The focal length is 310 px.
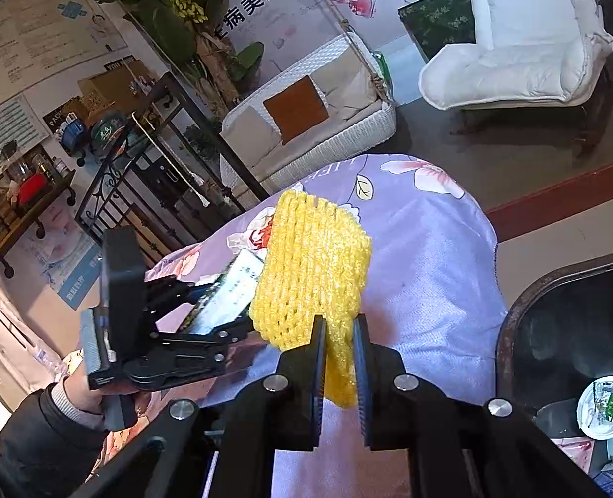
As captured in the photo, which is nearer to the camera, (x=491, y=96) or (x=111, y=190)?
(x=491, y=96)

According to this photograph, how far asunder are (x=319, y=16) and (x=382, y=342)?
8.517 ft

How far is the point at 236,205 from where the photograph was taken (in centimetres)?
116.1

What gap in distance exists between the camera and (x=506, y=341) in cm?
17.5

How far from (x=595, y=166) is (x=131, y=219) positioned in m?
2.025

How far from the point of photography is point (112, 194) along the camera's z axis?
1324mm

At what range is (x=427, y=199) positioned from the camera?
296 mm

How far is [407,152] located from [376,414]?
5.376 ft

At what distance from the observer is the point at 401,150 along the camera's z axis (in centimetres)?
157.9

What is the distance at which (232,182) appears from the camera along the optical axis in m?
1.838

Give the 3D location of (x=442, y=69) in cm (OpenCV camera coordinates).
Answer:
(53.2, -73.7, 99.3)

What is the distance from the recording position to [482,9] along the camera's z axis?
107.6cm

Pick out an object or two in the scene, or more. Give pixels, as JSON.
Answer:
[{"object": "yellow foam net", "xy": [309, 272]}]

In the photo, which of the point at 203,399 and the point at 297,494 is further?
the point at 203,399

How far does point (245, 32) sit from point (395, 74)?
1346mm

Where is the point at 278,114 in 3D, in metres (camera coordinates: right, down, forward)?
(-0.197, -0.870, 1.853)

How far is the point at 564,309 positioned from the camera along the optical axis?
168 mm

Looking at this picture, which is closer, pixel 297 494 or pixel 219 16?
pixel 297 494
